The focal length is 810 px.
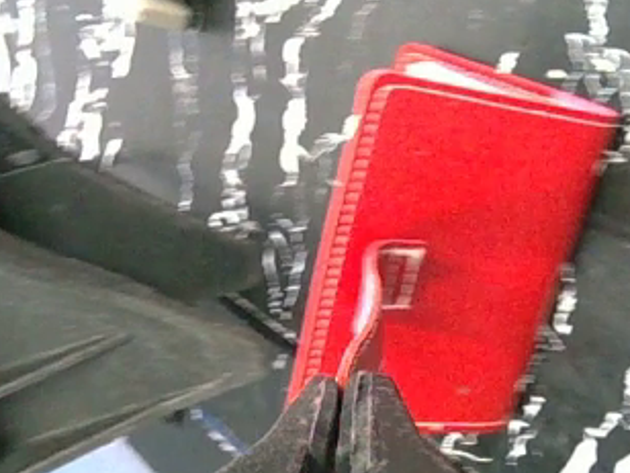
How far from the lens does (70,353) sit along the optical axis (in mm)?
199

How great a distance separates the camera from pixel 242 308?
375mm

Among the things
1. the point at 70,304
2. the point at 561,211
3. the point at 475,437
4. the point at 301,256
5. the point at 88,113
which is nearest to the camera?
the point at 70,304

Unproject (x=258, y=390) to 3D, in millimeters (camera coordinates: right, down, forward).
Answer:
(-26, 72, 376)

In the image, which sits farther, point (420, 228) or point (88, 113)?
point (88, 113)

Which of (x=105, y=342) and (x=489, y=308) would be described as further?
(x=489, y=308)

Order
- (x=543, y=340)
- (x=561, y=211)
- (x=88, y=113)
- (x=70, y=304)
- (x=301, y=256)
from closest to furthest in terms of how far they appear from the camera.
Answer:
(x=70, y=304) → (x=561, y=211) → (x=543, y=340) → (x=301, y=256) → (x=88, y=113)

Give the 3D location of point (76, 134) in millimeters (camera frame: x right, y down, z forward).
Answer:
(-134, -57, 474)

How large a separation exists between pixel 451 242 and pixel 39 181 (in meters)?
0.127

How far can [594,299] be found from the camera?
23.3 cm

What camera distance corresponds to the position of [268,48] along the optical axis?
336 millimetres

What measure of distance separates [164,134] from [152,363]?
21.7cm

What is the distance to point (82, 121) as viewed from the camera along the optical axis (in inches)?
18.43

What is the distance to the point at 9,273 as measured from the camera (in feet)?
0.620

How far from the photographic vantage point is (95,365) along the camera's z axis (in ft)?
0.667

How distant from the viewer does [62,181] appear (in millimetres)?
254

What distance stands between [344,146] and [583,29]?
0.351 ft

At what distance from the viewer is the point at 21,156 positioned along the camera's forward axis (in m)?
0.251

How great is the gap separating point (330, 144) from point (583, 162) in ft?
0.388

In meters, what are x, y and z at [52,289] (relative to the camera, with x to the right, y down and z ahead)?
(-0.061, 0.013, 0.194)

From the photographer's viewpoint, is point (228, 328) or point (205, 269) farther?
point (205, 269)

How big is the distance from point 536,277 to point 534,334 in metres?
0.023

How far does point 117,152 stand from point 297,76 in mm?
154
